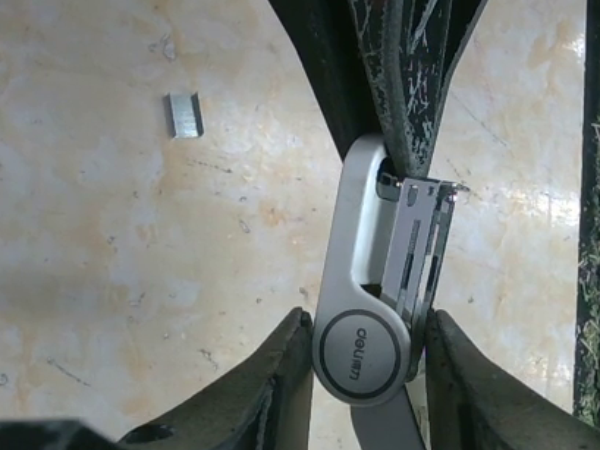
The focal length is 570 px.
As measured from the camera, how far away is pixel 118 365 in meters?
0.246

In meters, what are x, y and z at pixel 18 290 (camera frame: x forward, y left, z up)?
(0.236, 0.109, -0.026)

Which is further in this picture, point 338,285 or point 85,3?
point 85,3

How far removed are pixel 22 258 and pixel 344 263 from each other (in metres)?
0.158

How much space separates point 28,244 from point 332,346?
0.516 feet

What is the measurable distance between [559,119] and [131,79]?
260 mm

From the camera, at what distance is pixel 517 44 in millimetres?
353

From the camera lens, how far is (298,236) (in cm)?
28.3

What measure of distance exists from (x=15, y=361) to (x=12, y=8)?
0.142 m

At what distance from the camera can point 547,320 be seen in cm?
33.5

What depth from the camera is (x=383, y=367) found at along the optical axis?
13.0 cm

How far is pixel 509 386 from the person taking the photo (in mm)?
90

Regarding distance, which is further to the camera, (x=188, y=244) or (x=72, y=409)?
(x=188, y=244)

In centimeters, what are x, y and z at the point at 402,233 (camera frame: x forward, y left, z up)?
(13.4, -2.4, -0.2)

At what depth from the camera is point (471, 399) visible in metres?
0.085

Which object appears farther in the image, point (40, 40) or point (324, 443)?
point (324, 443)

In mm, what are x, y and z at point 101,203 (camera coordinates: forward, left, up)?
(252, 82, 9)

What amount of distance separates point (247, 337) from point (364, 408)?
0.138 metres

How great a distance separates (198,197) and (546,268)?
0.215 metres

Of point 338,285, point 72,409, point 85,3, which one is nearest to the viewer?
point 338,285

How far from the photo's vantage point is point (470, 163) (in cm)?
32.8

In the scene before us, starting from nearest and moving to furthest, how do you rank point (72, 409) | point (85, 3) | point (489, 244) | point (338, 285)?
point (338, 285) → point (72, 409) → point (85, 3) → point (489, 244)

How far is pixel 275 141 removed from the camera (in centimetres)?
28.4
